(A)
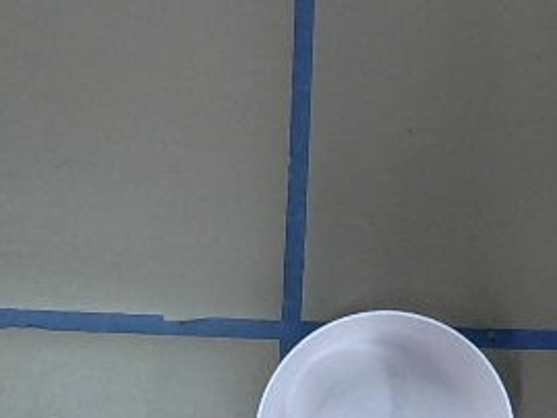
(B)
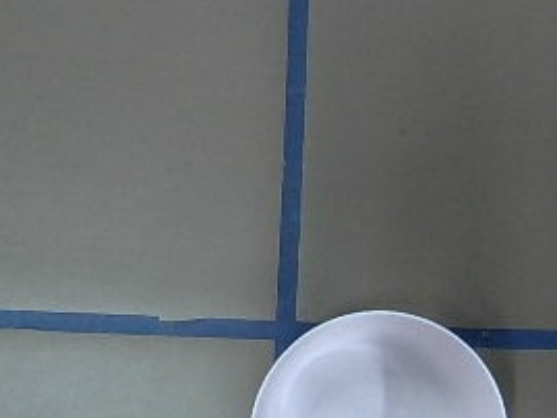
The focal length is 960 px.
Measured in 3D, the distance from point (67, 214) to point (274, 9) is 146 mm.
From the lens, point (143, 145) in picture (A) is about 483 mm away.
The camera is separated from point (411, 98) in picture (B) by 491 mm.
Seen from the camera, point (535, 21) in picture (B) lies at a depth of 495 mm.
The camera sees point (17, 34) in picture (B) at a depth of 489 mm.
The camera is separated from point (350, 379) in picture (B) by 476 mm.
